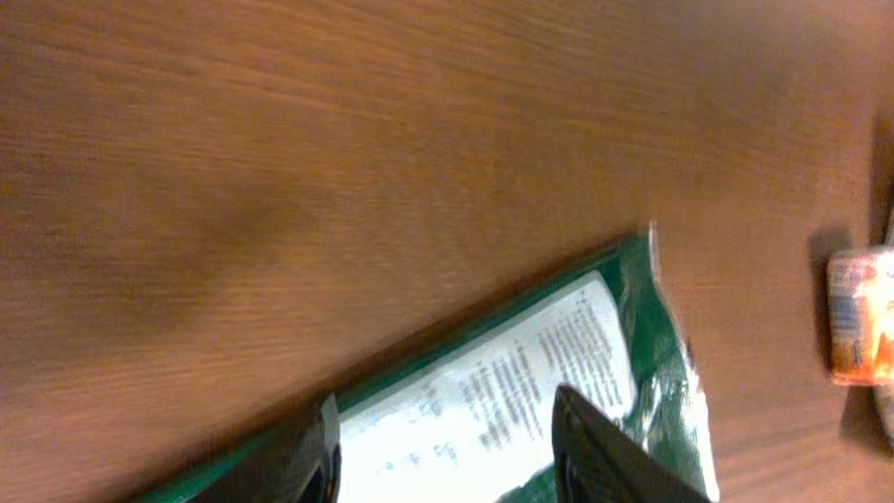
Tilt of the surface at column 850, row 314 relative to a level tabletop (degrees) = 89 degrees
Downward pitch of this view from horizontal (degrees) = 61 degrees
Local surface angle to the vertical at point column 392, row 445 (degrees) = 87 degrees
